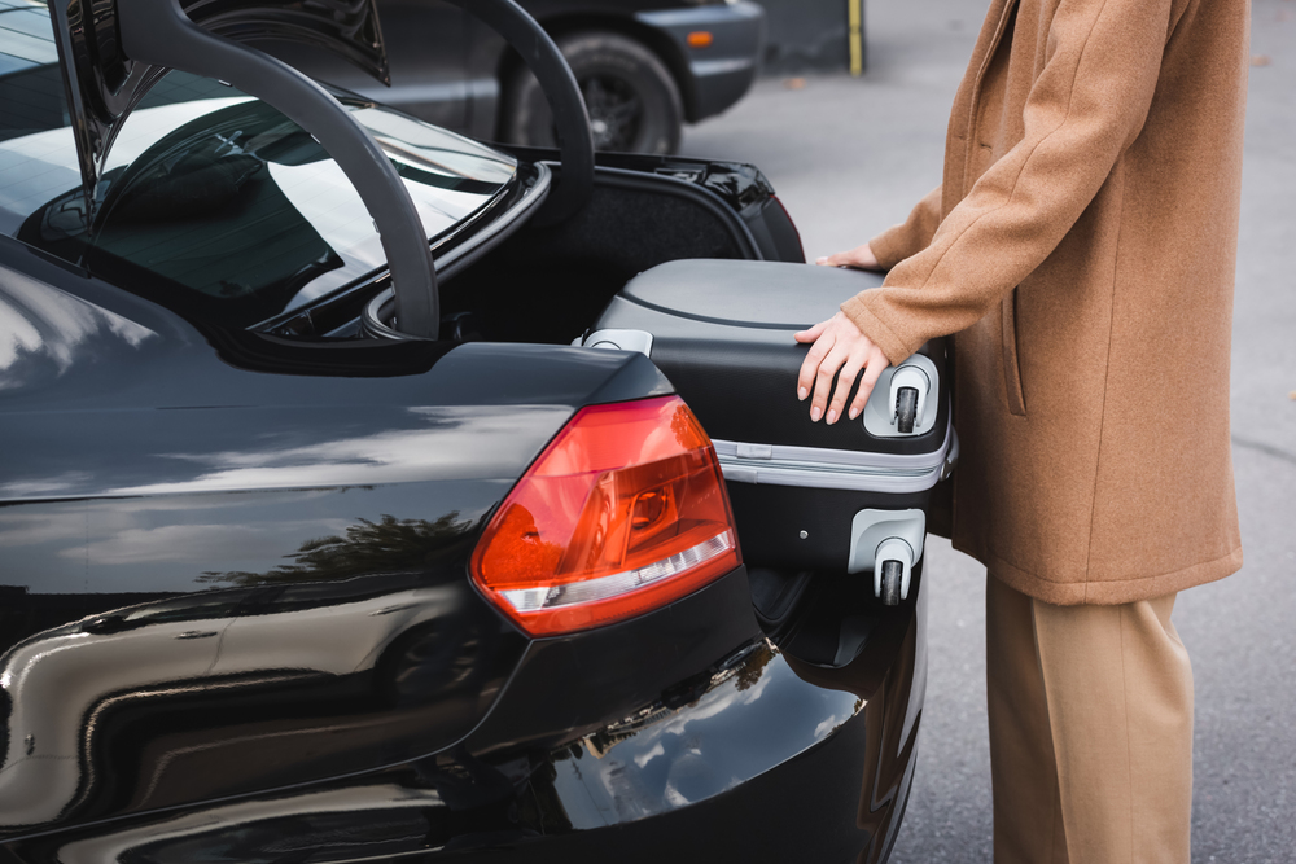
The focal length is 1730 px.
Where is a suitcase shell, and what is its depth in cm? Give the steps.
Location: (766, 413)
Edges: (657, 268), (919, 556)
Size in pixels = √((919 - 657)² + (556 - 268)²) = 389 px
Actual size ≈ 53.5 cm
Depth = focal length × actual size / size in pixels = 1730 × 53.5 / 389 = 237.9 cm
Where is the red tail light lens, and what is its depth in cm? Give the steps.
Location: (609, 521)
Edges: (493, 601), (713, 448)
Size in pixels = √((713 - 493)² + (601 - 448)²) = 268 px
Actual size ≈ 32.1 cm
Depth = focal length × actual size / size in pixels = 1730 × 32.1 / 268 = 207.2 cm
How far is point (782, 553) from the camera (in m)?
2.426
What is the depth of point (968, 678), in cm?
346.6
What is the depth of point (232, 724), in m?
2.010
